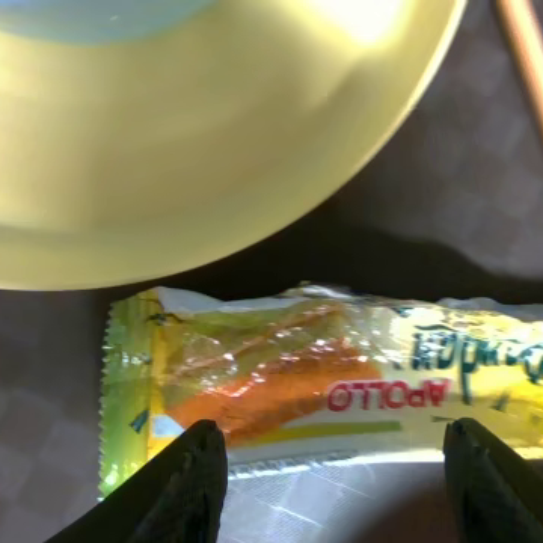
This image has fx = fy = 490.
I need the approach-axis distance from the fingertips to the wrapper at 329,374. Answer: Depth-wise, along the approach, the wrapper at 329,374 lies in front of the fingers by 1.2 in.
